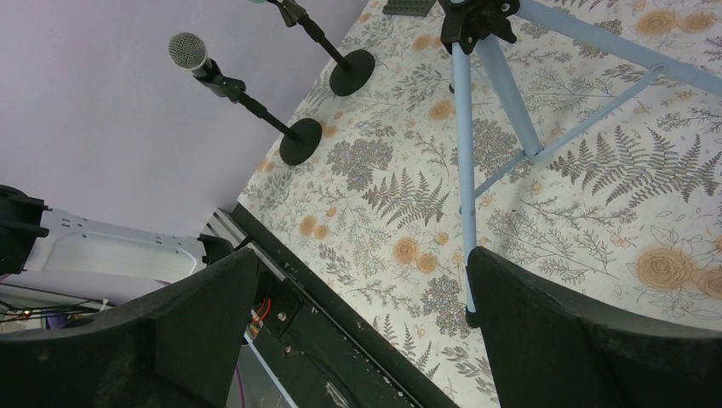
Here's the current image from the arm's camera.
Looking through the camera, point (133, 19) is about 0.640 m away.
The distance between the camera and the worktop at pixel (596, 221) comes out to 0.402 m.
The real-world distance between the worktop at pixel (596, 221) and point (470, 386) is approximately 0.230 m.
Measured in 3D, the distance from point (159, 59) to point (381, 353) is 0.657 m.
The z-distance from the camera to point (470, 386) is 0.408 m.
